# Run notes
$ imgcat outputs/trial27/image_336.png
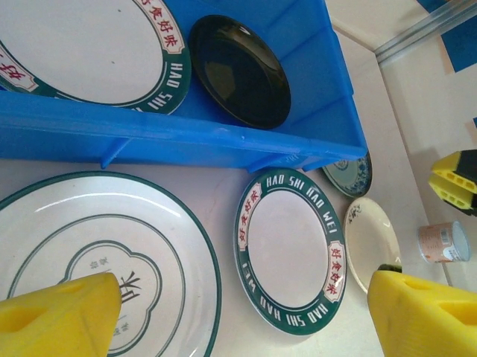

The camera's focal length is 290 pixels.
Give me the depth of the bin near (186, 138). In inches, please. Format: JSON {"value_in": 7.1}
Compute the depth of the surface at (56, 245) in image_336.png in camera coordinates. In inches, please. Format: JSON {"value_in": 7.7}
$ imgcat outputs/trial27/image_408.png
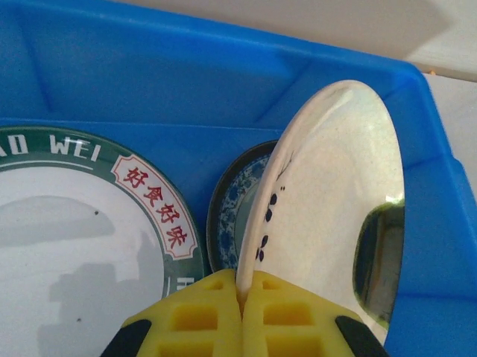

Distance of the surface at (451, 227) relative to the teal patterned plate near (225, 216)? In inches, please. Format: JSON {"value_in": 6.1}
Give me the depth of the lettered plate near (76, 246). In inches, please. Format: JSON {"value_in": 6.7}
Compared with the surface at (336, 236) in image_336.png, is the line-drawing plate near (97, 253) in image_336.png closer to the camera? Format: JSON {"value": true}
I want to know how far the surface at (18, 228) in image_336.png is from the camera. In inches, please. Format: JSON {"value_in": 7.1}
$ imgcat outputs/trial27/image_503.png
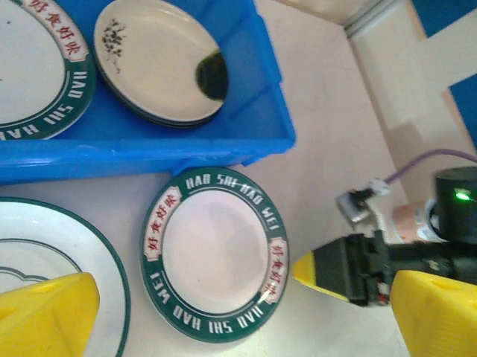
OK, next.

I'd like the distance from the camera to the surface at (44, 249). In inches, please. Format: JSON {"value_in": 9.1}
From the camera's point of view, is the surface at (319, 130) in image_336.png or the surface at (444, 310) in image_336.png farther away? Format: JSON {"value": "surface at (319, 130) in image_336.png"}
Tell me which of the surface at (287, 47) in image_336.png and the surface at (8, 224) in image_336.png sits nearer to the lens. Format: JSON {"value": "surface at (8, 224) in image_336.png"}
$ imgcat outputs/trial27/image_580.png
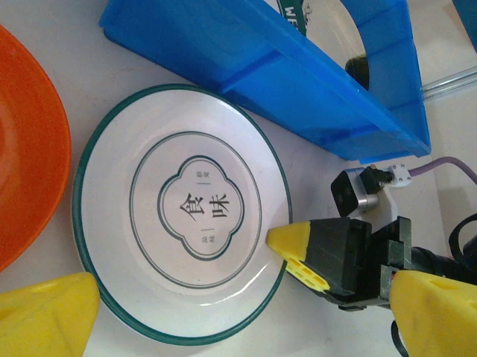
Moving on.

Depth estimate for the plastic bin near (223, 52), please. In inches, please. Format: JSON {"value_in": 7.8}
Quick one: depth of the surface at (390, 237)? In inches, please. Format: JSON {"value_in": 8.7}
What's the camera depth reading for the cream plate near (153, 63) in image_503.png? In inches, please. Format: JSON {"value_in": 12.7}
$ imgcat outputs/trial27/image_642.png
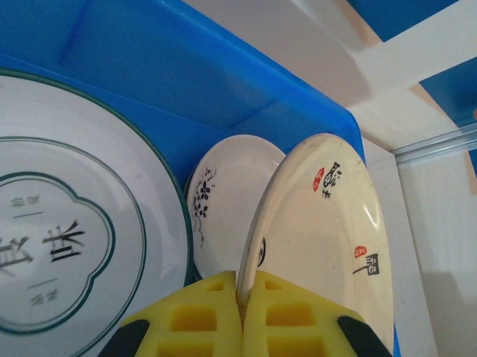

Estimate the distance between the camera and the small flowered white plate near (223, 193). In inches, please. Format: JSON {"value_in": 9.8}
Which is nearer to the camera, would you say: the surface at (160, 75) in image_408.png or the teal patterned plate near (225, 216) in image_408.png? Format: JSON {"value": "surface at (160, 75) in image_408.png"}
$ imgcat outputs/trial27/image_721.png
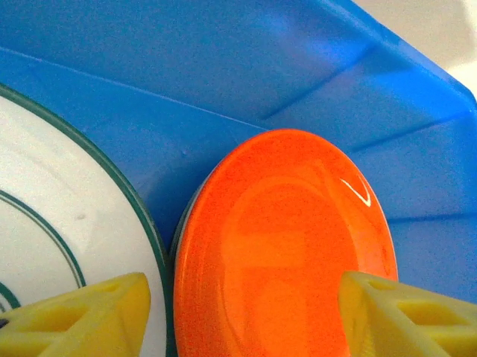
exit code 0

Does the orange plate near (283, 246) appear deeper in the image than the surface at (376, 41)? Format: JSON {"value": true}
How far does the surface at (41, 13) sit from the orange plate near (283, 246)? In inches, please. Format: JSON {"value_in": 5.6}
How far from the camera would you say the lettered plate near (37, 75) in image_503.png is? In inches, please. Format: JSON {"value_in": 10.2}
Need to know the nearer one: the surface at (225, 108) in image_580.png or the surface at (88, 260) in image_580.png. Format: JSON {"value": "surface at (88, 260) in image_580.png"}
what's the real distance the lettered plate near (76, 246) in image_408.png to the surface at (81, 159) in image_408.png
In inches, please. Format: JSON {"value_in": 2.1}
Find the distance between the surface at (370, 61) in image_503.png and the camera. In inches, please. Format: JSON {"value_in": 27.3}
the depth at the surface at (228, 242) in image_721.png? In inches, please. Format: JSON {"value_in": 5.4}
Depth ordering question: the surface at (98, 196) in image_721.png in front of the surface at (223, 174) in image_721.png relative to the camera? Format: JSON {"value": true}
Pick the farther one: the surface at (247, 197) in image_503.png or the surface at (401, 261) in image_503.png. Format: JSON {"value": "surface at (247, 197) in image_503.png"}
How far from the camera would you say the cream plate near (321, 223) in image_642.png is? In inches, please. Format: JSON {"value_in": 6.1}
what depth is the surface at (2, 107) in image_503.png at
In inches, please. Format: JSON {"value_in": 9.3}
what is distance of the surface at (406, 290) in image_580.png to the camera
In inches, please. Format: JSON {"value_in": 3.4}
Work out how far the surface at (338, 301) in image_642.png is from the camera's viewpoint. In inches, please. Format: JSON {"value_in": 6.6}
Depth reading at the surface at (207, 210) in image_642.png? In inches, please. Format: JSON {"value_in": 9.2}
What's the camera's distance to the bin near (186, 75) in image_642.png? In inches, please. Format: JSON {"value_in": 8.2}
